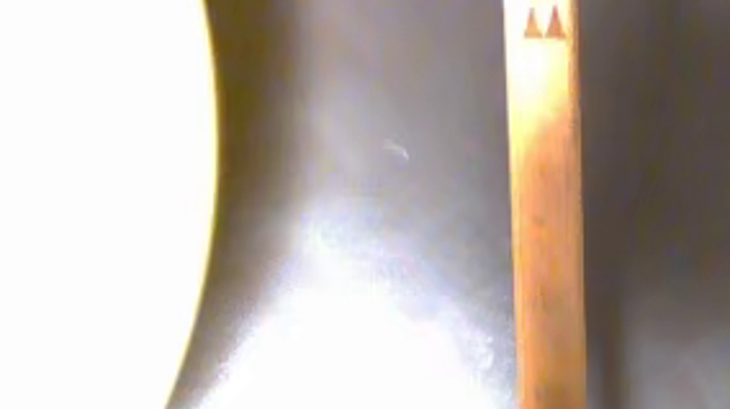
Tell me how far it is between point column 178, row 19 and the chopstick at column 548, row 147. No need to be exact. 6 cm.
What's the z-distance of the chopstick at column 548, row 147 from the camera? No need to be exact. 9 cm.
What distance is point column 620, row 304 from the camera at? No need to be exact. 12 cm.
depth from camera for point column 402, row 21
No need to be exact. 13 cm.
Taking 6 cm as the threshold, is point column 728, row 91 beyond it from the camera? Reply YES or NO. YES.
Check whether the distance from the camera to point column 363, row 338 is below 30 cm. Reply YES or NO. YES.
